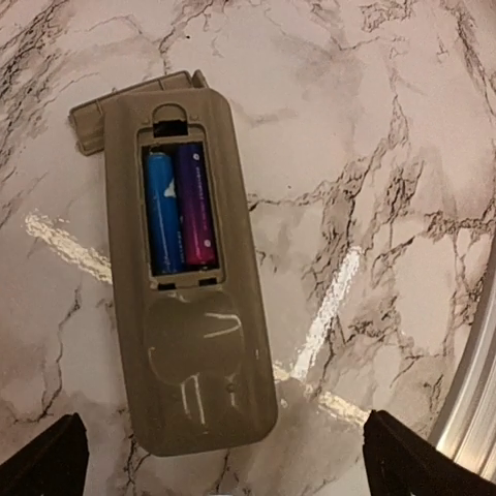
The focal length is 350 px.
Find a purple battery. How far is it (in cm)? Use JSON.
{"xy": [199, 243], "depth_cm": 11.0}
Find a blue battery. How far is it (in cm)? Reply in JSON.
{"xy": [167, 258], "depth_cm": 10.9}
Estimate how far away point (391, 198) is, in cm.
14.8
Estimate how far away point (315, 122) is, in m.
0.151
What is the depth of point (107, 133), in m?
0.116
